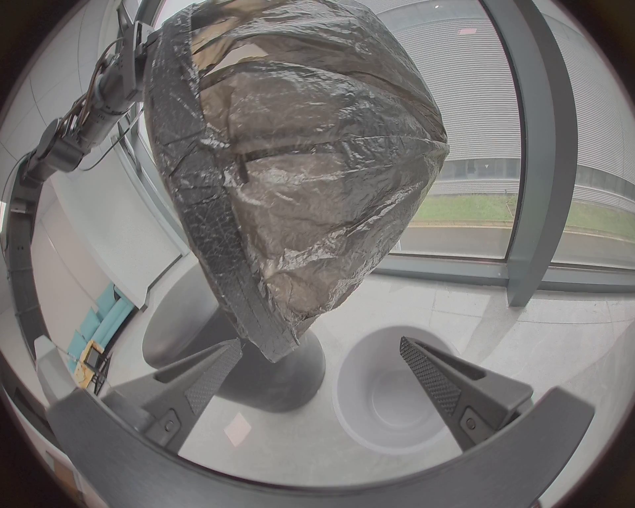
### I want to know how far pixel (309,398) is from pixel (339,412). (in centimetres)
27.9 centimetres.

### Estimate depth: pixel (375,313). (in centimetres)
58.9 centimetres.

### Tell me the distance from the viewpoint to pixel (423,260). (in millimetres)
600 millimetres.

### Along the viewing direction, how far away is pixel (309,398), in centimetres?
42.2 centimetres.

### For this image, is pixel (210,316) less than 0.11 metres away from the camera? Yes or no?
No.

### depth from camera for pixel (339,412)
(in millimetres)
215 millimetres.

